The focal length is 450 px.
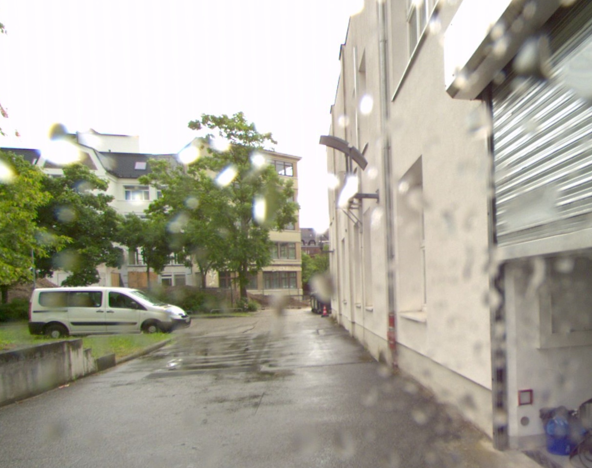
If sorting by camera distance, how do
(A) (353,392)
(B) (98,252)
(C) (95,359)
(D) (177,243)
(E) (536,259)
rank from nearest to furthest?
(E) (536,259), (A) (353,392), (C) (95,359), (B) (98,252), (D) (177,243)

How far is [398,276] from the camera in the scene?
7584 mm

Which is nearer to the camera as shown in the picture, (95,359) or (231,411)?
(231,411)

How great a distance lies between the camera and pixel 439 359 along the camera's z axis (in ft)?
16.6

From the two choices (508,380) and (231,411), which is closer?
(508,380)

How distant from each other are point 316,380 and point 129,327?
11.4m

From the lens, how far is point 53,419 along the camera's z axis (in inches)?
279

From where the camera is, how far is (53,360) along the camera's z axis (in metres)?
8.94

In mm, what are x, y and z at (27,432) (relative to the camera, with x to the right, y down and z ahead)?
(-3224, 2544, 6480)

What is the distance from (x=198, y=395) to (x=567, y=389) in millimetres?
5941

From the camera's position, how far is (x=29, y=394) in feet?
26.8

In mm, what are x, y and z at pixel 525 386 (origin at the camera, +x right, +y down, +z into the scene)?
(1946, 1287, 3362)

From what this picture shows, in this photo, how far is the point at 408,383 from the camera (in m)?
6.37

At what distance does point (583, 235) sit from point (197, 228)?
3343cm

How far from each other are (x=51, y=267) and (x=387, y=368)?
31.1 m

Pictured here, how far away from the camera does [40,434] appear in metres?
6.30

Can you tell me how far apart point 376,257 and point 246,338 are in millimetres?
8530

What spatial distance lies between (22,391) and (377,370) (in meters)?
5.69

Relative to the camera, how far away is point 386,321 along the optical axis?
802 centimetres

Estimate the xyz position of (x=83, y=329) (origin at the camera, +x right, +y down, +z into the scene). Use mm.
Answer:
(-6996, 3469, 17973)

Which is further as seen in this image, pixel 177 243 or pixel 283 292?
pixel 283 292

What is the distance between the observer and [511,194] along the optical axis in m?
3.15

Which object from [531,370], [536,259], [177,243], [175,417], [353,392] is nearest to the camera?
[536,259]
